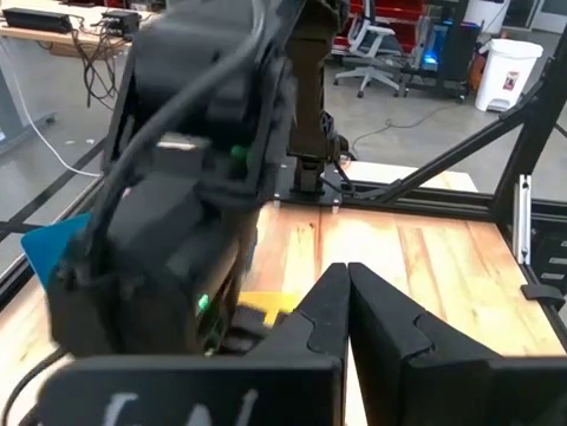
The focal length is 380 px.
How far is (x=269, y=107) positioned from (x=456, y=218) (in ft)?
2.02

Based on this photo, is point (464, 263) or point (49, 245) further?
point (464, 263)

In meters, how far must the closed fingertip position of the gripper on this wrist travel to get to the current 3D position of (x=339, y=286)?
0.02

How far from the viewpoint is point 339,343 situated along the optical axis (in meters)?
0.06

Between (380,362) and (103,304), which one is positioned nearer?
(380,362)

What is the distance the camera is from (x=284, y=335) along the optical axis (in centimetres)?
6.6

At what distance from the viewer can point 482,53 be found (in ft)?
12.21

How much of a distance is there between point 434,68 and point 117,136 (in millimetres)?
4373

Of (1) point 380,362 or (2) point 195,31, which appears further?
(2) point 195,31

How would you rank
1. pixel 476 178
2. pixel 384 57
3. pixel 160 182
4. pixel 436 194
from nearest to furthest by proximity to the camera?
pixel 160 182
pixel 436 194
pixel 476 178
pixel 384 57

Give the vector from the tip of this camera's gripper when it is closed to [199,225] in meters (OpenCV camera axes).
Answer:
(-0.056, -0.015, 0.063)

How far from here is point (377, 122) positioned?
328.0 centimetres

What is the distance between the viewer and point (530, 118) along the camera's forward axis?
22.61 inches

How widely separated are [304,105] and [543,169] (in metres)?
2.90

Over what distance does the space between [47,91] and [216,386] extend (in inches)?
159.95

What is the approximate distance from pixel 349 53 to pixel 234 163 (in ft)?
13.67

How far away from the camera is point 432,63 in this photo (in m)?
3.94

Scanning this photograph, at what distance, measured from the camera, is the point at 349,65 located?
430.9 cm

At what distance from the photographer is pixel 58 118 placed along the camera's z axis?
3045 mm

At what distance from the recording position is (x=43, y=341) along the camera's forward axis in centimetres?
47.0

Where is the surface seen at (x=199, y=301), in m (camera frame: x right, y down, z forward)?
(-0.033, 0.035, 0.154)

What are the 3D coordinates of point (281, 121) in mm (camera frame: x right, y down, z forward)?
(0, -46, 193)

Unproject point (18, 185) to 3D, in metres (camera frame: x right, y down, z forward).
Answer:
(-1.519, -0.160, 2.314)

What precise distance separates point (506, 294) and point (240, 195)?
531mm

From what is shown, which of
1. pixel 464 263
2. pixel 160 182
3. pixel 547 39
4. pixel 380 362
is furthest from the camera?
pixel 547 39

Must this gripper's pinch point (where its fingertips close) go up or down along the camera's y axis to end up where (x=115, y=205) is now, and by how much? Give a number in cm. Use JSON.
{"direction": "up", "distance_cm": 2.3}

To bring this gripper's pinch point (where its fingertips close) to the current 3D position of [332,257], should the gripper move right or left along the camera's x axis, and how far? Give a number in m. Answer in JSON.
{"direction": "right", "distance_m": 0.060}
